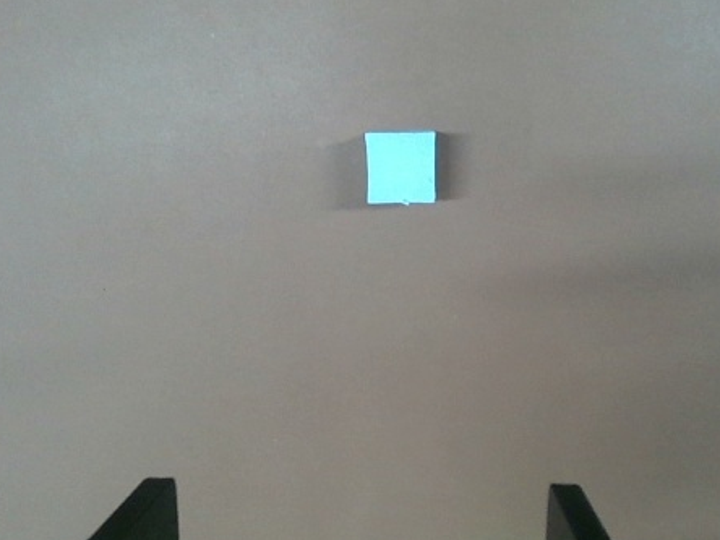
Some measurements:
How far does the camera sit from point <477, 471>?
Approximately 0.653 meters
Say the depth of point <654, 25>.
Approximately 0.544 meters
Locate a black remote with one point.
Not in this picture
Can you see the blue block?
Yes
